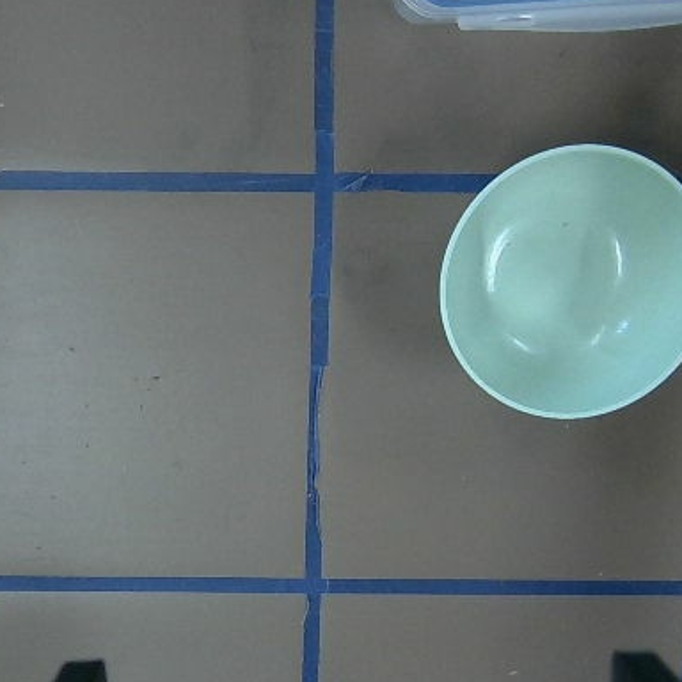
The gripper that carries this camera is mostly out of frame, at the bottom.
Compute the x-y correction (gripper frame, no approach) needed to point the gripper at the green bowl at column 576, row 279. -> 14.5cm right / 8.4cm up.
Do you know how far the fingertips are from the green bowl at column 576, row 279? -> 35.0cm.
